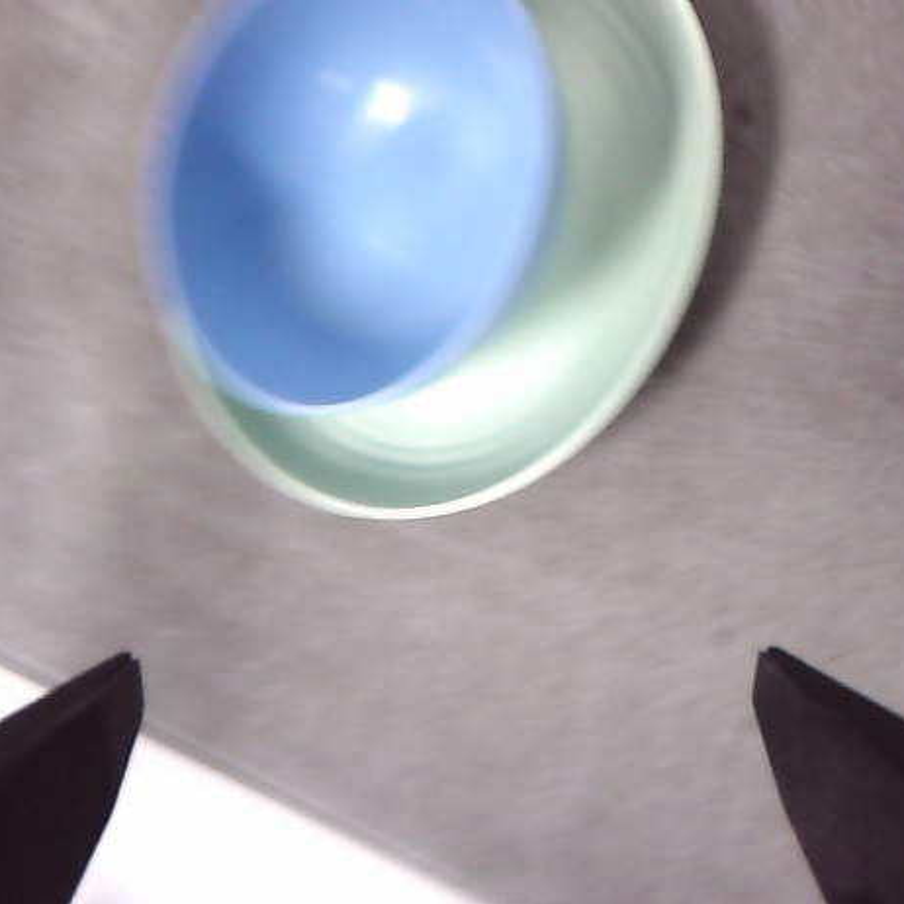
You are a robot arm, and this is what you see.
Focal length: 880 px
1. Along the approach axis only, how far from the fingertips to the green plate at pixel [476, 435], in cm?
Around 17 centimeters.
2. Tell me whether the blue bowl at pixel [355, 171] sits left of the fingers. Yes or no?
Yes.
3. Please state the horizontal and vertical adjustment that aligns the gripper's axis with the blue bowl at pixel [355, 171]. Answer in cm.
Left 3 centimeters; up 6 centimeters.
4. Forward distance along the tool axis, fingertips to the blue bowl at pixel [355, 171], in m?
Around 0.23 meters.
